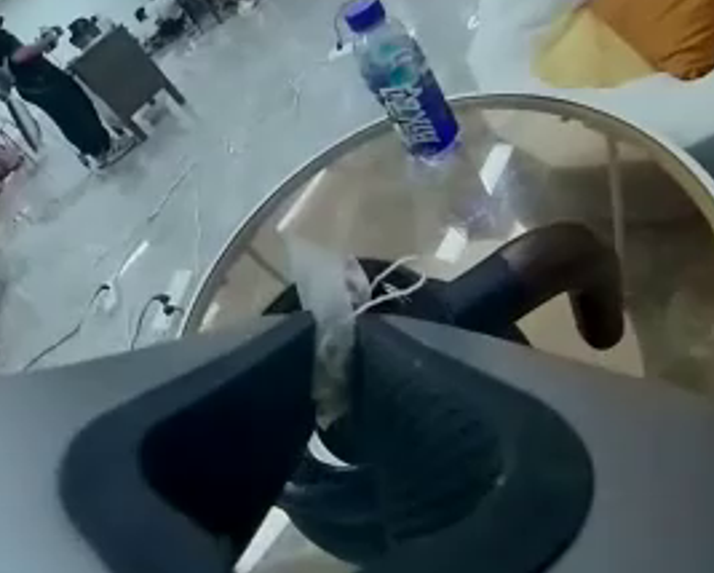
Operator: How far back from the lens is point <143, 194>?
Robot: Looks like 198.6 centimetres.
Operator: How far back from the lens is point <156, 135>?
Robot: Looks like 244.8 centimetres.
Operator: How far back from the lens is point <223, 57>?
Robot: Looks like 280.1 centimetres.
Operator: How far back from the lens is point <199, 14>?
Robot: Looks like 362.1 centimetres.
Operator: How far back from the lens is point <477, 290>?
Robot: Looks like 15.0 centimetres.
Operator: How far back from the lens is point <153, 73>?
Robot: Looks like 238.5 centimetres.
